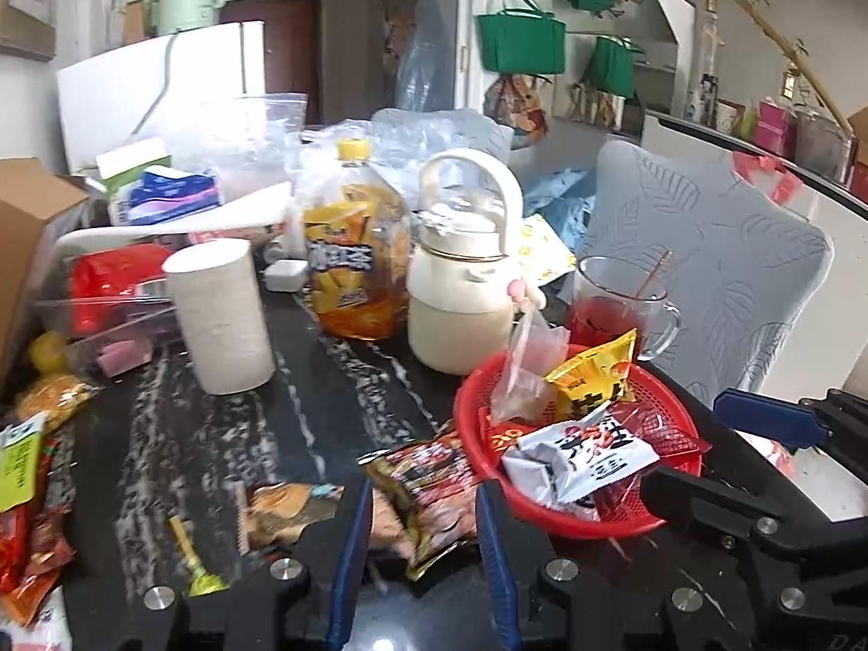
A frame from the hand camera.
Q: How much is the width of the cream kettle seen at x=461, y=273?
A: 0.090 m
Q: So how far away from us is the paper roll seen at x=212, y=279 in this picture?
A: 0.299 m
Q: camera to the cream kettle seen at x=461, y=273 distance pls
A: 0.319 m
